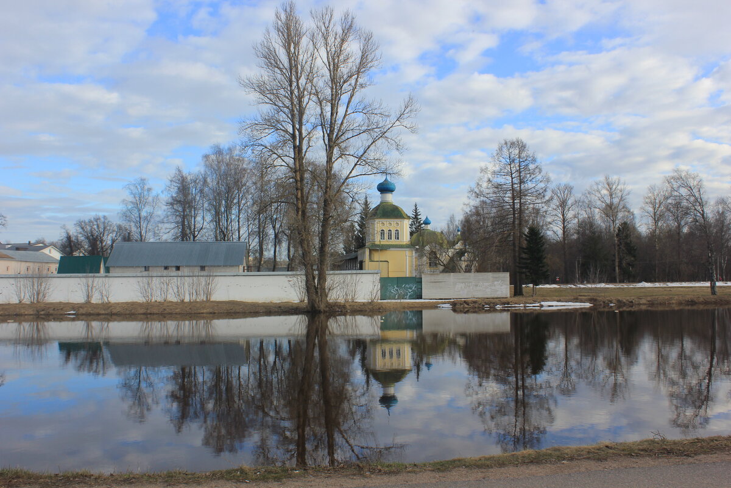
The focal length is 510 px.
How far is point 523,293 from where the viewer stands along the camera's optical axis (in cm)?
3838

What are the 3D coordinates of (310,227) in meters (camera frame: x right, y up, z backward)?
(-2.89, 0.89, -26.80)

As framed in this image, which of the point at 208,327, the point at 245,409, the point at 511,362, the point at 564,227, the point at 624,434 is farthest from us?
the point at 564,227

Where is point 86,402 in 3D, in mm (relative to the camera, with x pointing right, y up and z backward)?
(-5235, -2963, -9484)

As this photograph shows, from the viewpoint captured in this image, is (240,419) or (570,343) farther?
(570,343)

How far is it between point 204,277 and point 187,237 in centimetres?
2468

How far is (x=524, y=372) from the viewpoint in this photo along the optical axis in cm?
1134

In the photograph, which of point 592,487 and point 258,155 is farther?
point 258,155

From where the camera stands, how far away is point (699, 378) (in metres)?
10.5

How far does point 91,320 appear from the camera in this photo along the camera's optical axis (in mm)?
26016

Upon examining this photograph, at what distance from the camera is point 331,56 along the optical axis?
88.4 feet

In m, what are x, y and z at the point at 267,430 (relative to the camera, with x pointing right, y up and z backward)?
(-1.44, -2.72, -7.40)

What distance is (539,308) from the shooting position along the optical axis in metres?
29.6

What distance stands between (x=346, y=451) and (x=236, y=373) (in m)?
5.80

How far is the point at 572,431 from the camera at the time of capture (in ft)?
23.5

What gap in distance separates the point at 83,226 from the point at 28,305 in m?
52.3

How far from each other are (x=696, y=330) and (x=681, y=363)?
8029mm

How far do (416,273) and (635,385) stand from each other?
39821 millimetres

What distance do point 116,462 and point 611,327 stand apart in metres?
18.9

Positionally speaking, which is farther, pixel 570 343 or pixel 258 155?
pixel 258 155

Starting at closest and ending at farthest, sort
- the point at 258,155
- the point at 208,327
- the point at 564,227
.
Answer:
the point at 208,327
the point at 258,155
the point at 564,227

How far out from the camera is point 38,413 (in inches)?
343

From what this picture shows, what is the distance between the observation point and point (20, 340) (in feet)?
61.5
